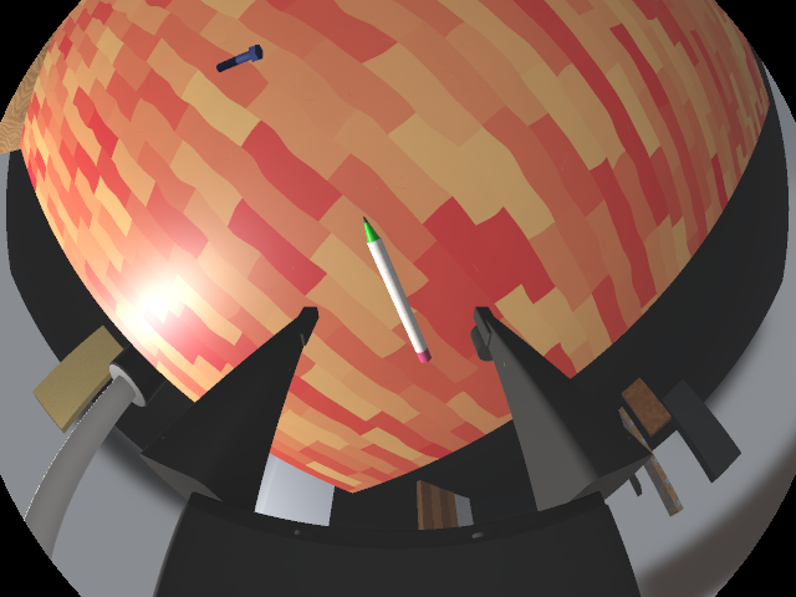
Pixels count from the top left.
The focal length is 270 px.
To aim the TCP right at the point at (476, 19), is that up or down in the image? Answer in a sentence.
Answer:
To be aimed dead at the point at (476, 19), I should move in my camera view up.
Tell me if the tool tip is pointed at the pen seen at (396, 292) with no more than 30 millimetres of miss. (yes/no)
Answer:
Yes.
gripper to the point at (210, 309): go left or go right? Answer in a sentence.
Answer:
In this image, the point at (210, 309) sits on the gripper's left.
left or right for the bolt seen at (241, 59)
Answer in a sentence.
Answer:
To line up with the bolt seen at (241, 59), the gripper must shift left.
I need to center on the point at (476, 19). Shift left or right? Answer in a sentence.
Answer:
The lateral correction needed for the point at (476, 19) is to the right.
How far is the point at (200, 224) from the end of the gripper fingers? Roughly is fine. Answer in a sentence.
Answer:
The distance separating the point at (200, 224) from the fingertips is 177 millimetres.
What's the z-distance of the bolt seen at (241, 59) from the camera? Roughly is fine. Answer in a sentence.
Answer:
Looking through the camera, the bolt seen at (241, 59) is about 112 millimetres away.
